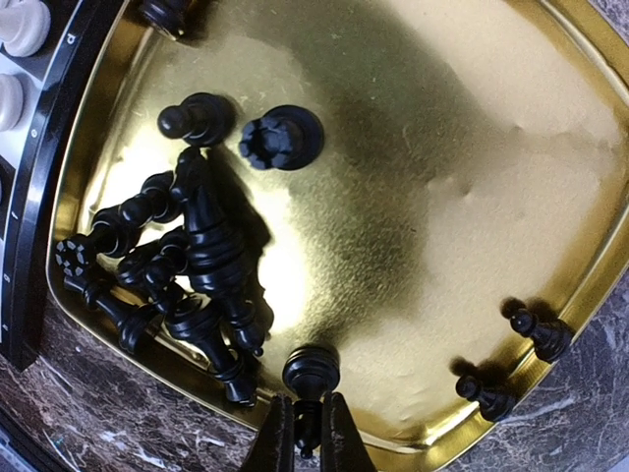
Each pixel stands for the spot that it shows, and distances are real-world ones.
The Euclidean distance from the spot at pixel column 536, row 88 to the spot at pixel column 131, row 456 measures 10 inches.
The black pawn @ column 311, row 374 and the yellow tray @ column 472, row 147 sit about 3 inches from each other.
Taking depth into account, the spot at pixel column 173, row 164 and the spot at pixel column 274, row 410 are 3 inches apart.
The real-world distance between the spot at pixel column 446, row 63 and the spot at pixel column 270, row 446 is approximately 4 inches.
The yellow tray @ column 472, row 147 appears at a camera distance of 3 inches.
Relative to the camera, the black pawn @ column 311, row 374 sits at a depth of 4 inches.
From the lens, the spot at pixel column 489, row 94 is about 3 inches away.
Comparing the spot at pixel column 446, row 63 and the spot at pixel column 131, row 456, the smaller distance from the camera belongs to the spot at pixel column 446, row 63.
